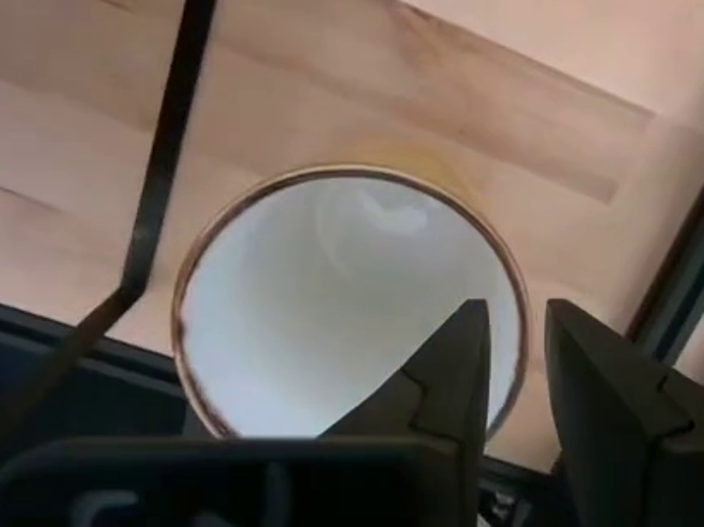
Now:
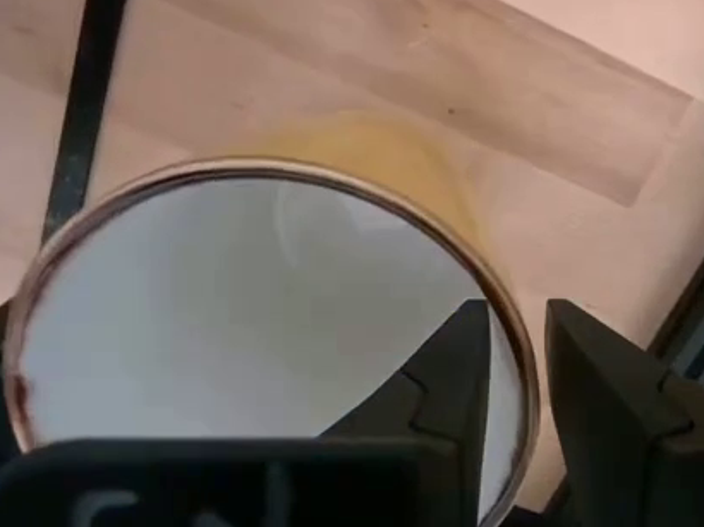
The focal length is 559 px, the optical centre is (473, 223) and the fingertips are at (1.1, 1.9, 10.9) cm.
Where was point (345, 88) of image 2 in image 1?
[377, 116]
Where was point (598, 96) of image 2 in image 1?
[579, 116]
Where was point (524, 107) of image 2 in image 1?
[520, 126]
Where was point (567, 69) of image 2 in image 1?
[553, 95]
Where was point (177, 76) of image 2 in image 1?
[243, 112]
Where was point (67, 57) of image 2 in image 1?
[156, 102]
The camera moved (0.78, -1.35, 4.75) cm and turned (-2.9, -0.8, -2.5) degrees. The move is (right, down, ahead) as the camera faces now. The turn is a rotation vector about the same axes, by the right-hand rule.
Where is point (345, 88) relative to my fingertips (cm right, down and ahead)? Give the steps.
Match in image 1: (377, 116)
Lens distortion: small
With the camera's turn undone = (377, 116) rotated by (2.9, 0.8, 2.5) degrees = (389, 83)
Parallax in x = 389 - 345 = 44 px
Pixels from centre = 389 - 473 = -84 px
Depth = (focal length · move right - pixels from centre · move ahead) / parallax = (559 · 0.78 - (-84) · 4.75) / 44 = (436.02 - (-399)) / 44 = 835.02 / 44 = 19.0 cm
Right of the camera = (x - centre x) · depth / focal length = (345 - 473) · 19.0 / 559 = -4.4 cm
Down from the camera = (y - centre y) · depth / focal length = (88 - 223) · 19.0 / 559 = -4.6 cm
Offset = (right, down, depth) - fingertips = (-4.4, -4.6, 19.0) - (1.1, 1.9, 10.9) = (-5.5, -6.5, 8.1) cm
Between the fingers? no
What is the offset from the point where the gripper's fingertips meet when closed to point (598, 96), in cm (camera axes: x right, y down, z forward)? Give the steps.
Match in image 1: (579, 116)
Lens distortion: small
With the camera's turn undone = (579, 116) rotated by (2.9, 0.8, 2.5) degrees = (594, 91)
Parallax in y = 91 - 96 = -5 px, too small to triangulate
Estimated depth ≈ 20.0 cm
Right of the camera = (x - centre x) · depth / focal length = (598 - 473) · 20.0 / 559 = 4.5 cm
Down from the camera = (y - centre y) · depth / focal length = (96 - 223) · 20.0 / 559 = -4.5 cm
Offset = (right, down, depth) - fingertips = (4.5, -4.5, 20.0) - (1.1, 1.9, 10.9) = (3.4, -6.4, 9.1) cm
Between the fingers? no
